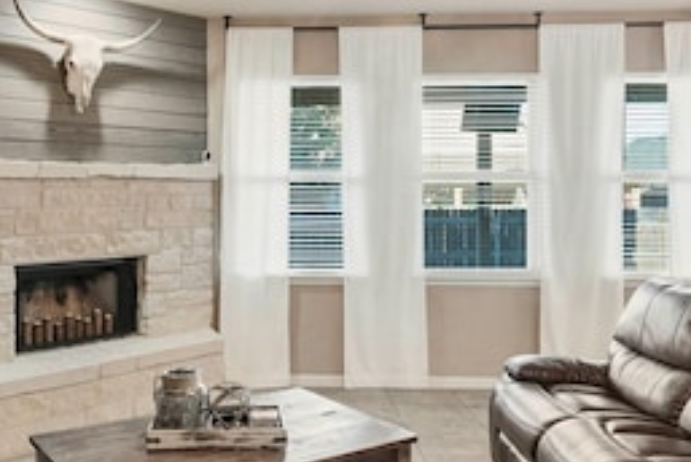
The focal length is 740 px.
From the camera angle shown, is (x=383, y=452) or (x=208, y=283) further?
(x=208, y=283)

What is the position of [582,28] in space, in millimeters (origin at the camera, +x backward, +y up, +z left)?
(-5296, 1367, -1531)

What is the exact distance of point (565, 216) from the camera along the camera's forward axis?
209 inches

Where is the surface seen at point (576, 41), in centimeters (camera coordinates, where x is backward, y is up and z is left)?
(-529, 128, -150)

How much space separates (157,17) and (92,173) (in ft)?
3.96

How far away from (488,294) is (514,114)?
4.18 ft

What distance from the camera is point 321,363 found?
5.28 meters

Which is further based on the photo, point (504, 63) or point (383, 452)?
point (504, 63)

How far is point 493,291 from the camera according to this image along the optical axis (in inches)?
213

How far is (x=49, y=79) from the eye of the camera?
4.13 meters

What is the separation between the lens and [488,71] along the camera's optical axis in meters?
5.37

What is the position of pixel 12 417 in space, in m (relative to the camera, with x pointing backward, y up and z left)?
(-3.56, -0.96, 1.71)

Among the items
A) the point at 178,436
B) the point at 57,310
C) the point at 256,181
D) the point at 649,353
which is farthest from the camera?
the point at 256,181

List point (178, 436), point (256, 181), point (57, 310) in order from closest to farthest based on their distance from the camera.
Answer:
point (178, 436), point (57, 310), point (256, 181)

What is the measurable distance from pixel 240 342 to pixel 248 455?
8.78 ft

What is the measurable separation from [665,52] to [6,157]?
4.35 meters

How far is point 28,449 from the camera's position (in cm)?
366

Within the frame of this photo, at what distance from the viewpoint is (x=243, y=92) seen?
505cm

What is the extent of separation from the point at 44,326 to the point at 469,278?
2.90 meters

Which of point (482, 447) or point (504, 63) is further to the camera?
point (504, 63)

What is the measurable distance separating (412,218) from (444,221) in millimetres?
288

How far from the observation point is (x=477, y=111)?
5415mm

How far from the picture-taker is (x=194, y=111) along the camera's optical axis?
5.01 m
